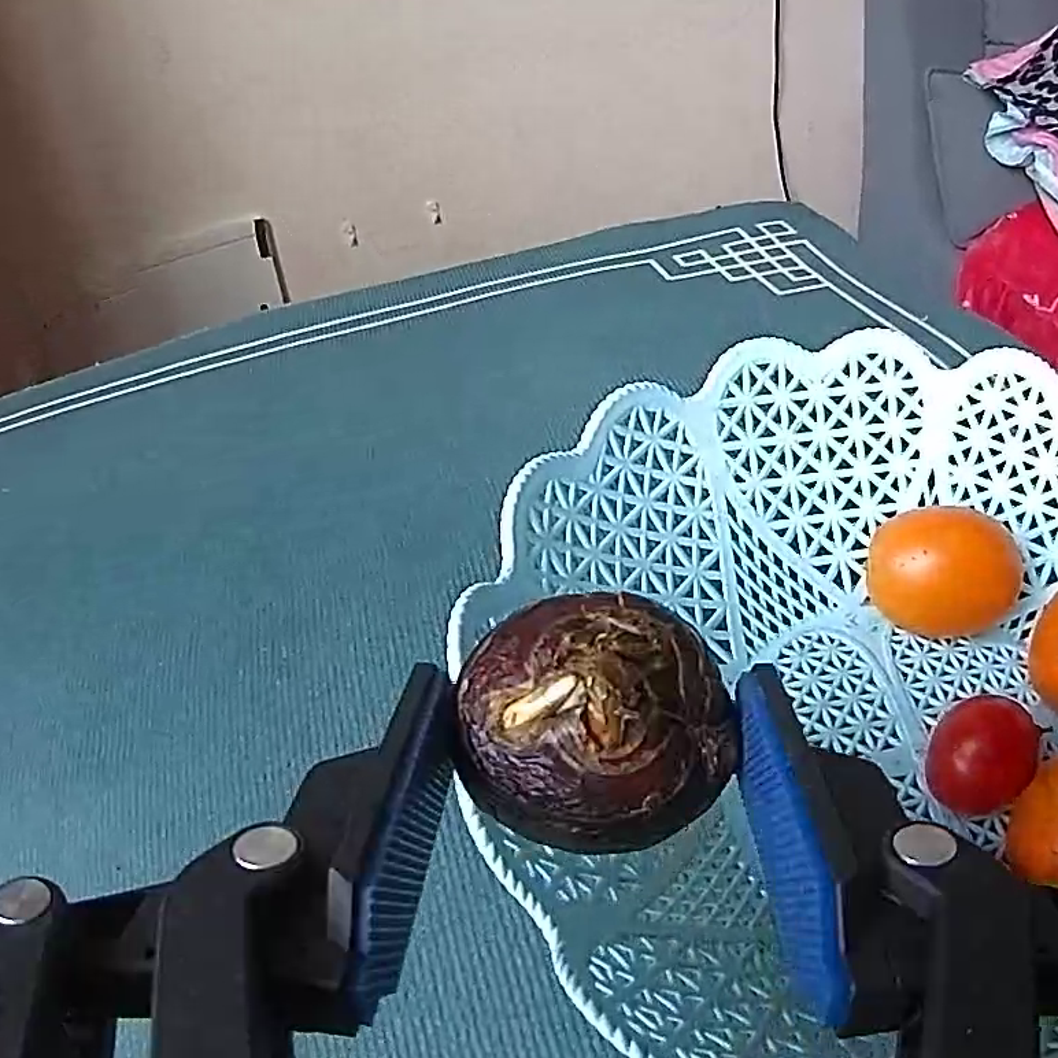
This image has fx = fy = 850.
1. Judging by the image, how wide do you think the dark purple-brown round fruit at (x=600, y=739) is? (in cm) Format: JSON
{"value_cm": 3.8}
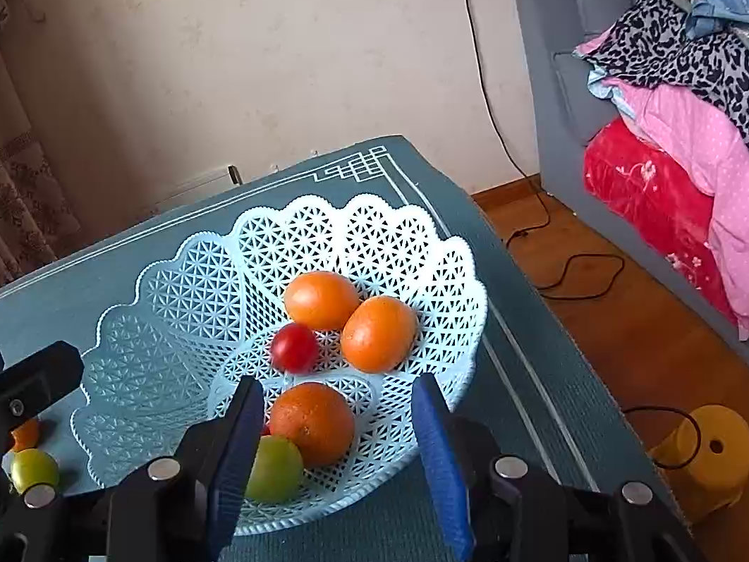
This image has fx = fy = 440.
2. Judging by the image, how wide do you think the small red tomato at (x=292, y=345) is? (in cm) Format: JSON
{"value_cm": 2.6}
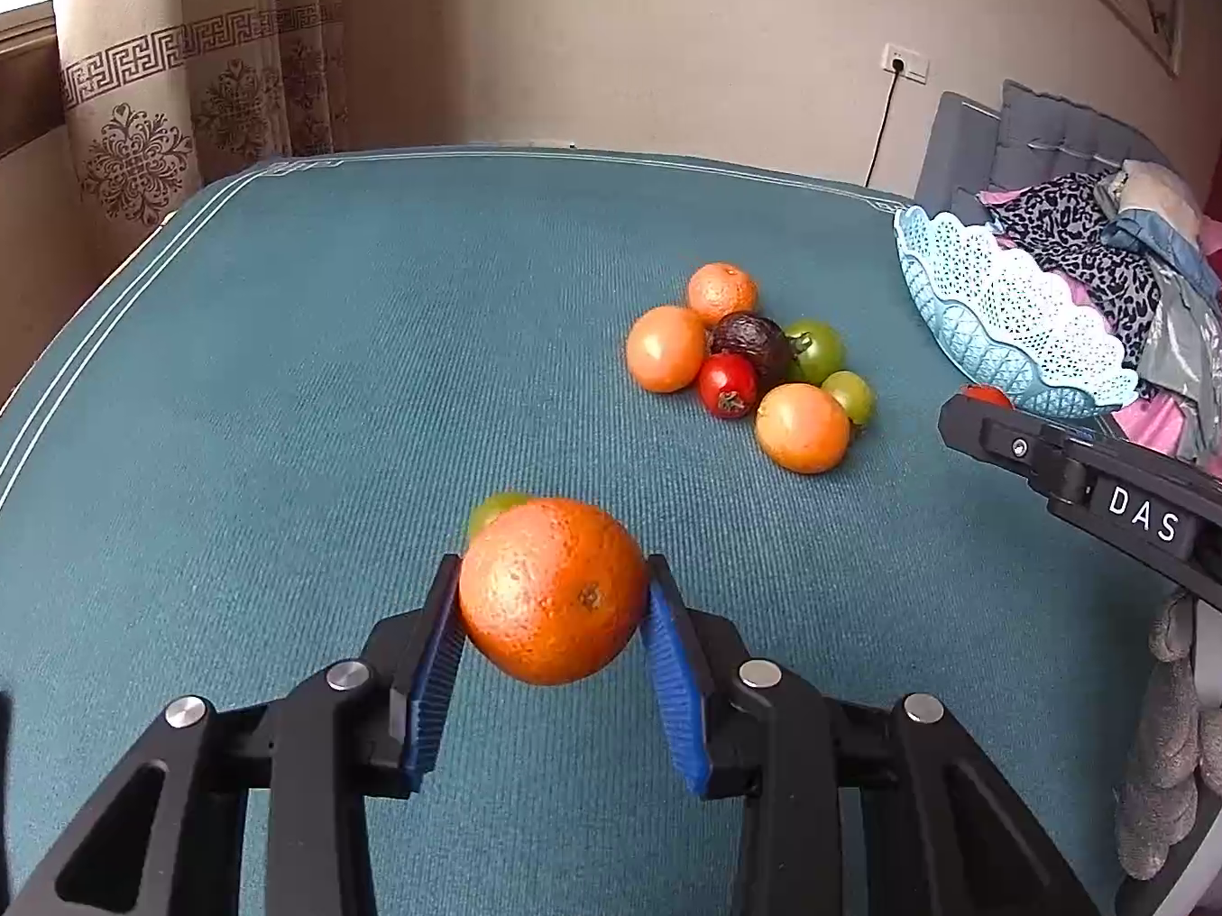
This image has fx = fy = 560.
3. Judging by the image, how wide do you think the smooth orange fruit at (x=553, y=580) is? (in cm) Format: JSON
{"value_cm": 3.7}
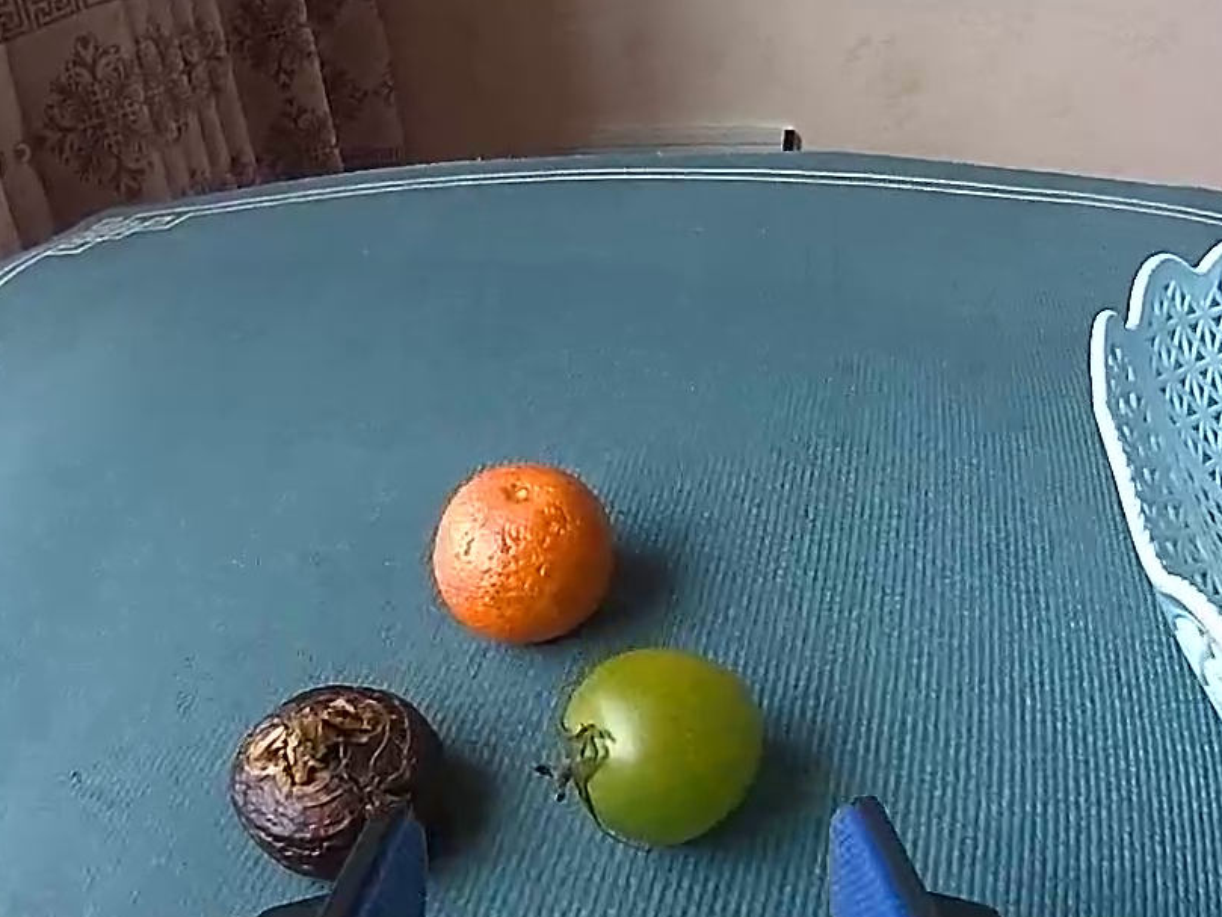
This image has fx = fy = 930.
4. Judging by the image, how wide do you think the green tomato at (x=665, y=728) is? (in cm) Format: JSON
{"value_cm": 3.3}
